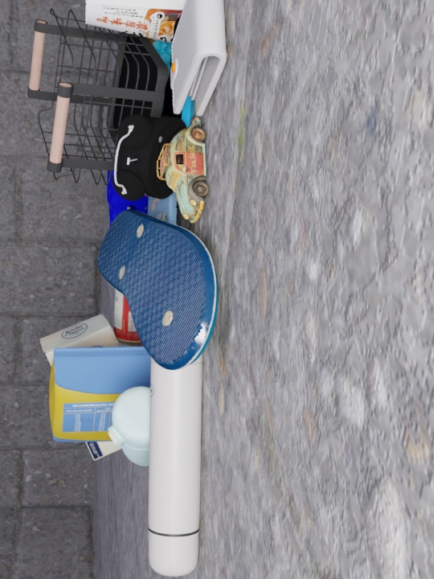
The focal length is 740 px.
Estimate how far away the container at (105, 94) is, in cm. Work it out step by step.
Opposite edges: (74, 12), (74, 180)
True size across the line of sight: about 21.9 cm
Size in the image = 180 - 12 = 168 px
Depth = focal length * true size / size in the image = 740 * 21.9 / 168 = 96.5 cm
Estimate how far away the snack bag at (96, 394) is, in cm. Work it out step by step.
Opposite edges: (49, 383), (150, 383)
True size across the line of sight: about 13.3 cm
Size in the image = 150 - 49 = 101 px
Depth = focal length * true size / size in the image = 740 * 13.3 / 101 = 97.4 cm
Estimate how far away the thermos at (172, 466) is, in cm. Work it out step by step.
Opposite edges: (177, 368), (174, 576)
True size across the line of sight: about 20.9 cm
Size in the image = sqrt((177 - 174)^2 + (576 - 368)^2) = 208 px
Depth = focal length * true size / size in the image = 740 * 20.9 / 208 = 74.4 cm
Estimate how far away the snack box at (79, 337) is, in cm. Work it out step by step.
Opposite edges: (63, 329), (118, 449)
True size across the line of sight: about 20.2 cm
Size in the image = sqrt((118 - 63)^2 + (449 - 329)^2) = 132 px
Depth = focal length * true size / size in the image = 740 * 20.2 / 132 = 113.2 cm
